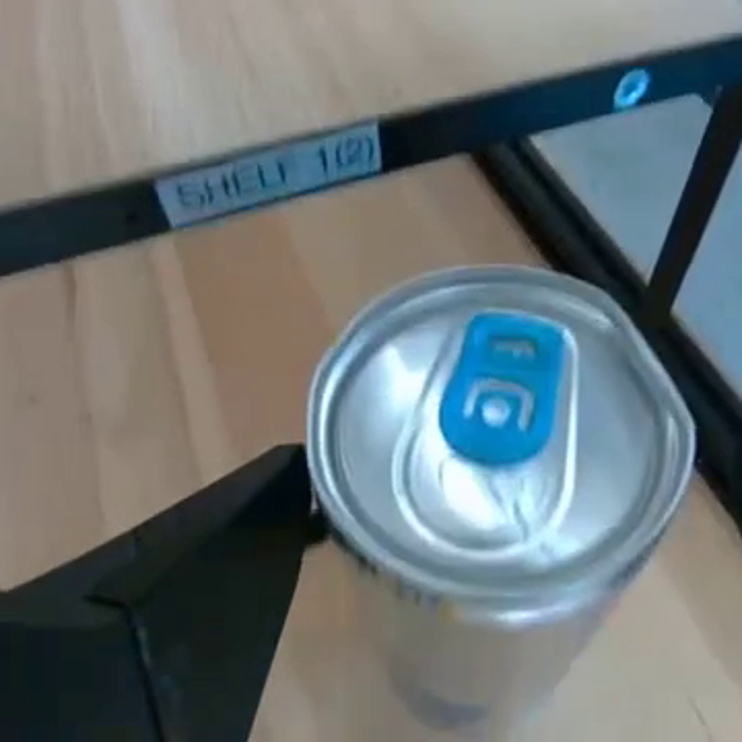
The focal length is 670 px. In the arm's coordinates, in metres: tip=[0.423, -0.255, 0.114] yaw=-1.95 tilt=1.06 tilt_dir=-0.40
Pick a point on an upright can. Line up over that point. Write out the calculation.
Upright can: pixel (497, 442)
Spot straight below the gripper: (518, 484)
Gap right in the picture ≈ -0.005 m
Gap up in the picture ≈ -0.003 m
Picture right, in the arm's axes = (cos(yaw), sin(yaw)) = (cos(-1.95), sin(-1.95)) = (-0.370, -0.929)
Picture up, in the arm's axes = (-sin(yaw), cos(yaw)) = (0.929, -0.370)
Move = gap right × picture right + gap up × picture up = -0.005 × (-0.370, -0.929) + (-0.003) × (0.929, -0.370) = (-0.001, 0.006) m
Target = tip + move = (0.423, -0.255) + (-0.001, 0.006) = (0.422, -0.249) m
Length of the move = √((-0.001)² + 0.006²) = 0.006 m
Lined up before moving (within 0.02 m)? 0.006 < 0.02, so yes
